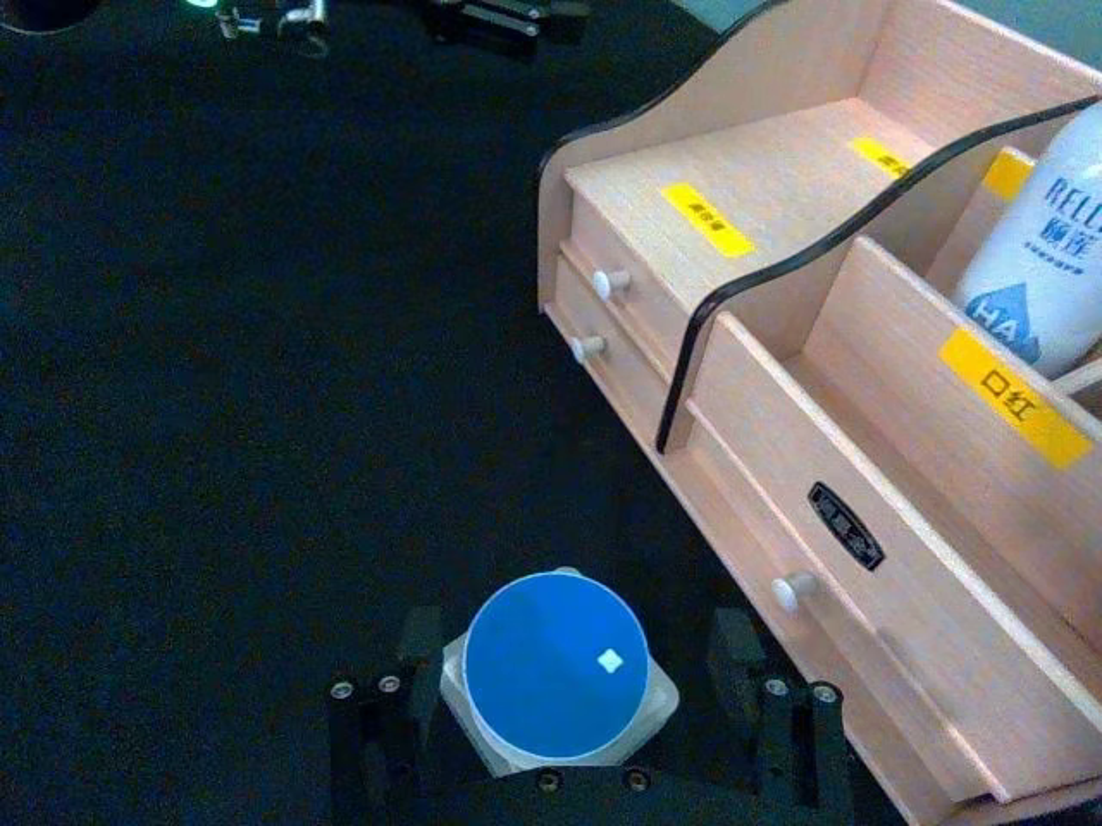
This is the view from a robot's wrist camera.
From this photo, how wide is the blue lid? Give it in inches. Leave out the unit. 2.1
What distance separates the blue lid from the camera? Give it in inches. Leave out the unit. 7.6
